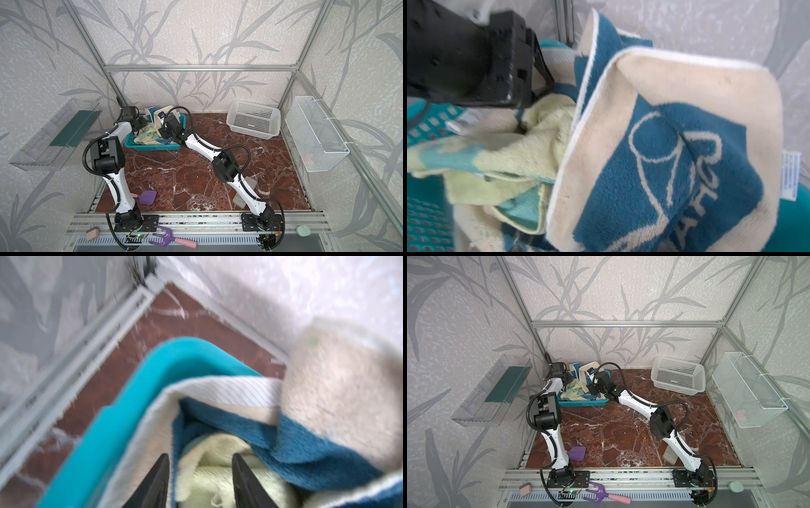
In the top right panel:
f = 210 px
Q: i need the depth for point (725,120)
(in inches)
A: around 5.1 inches
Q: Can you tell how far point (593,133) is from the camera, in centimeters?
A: around 12.8 centimeters
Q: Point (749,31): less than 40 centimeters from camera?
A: yes
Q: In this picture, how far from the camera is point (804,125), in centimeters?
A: around 30.6 centimeters
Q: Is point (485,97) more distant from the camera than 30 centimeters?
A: no
